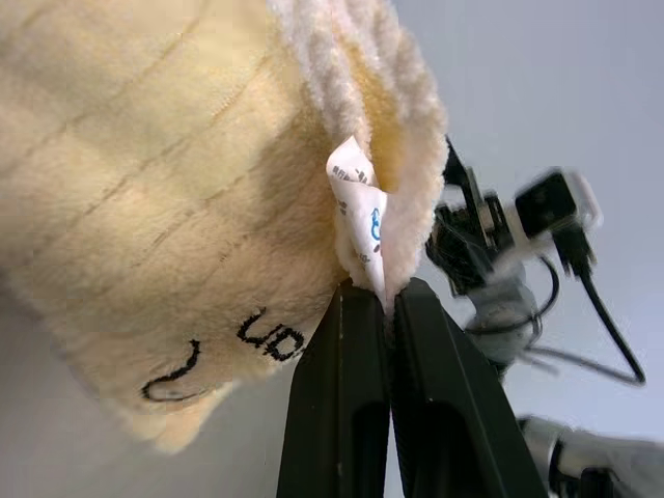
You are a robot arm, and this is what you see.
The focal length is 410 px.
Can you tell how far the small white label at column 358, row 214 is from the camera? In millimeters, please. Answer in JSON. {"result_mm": 79}
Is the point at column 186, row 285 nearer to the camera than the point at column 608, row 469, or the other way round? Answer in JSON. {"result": "point at column 186, row 285"}
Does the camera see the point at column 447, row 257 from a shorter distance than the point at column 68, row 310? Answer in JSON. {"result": false}
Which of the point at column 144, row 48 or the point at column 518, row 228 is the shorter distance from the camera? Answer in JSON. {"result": "point at column 144, row 48"}
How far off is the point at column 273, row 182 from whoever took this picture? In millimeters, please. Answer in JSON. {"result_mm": 92}
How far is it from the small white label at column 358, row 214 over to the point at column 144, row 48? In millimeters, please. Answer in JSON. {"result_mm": 55}
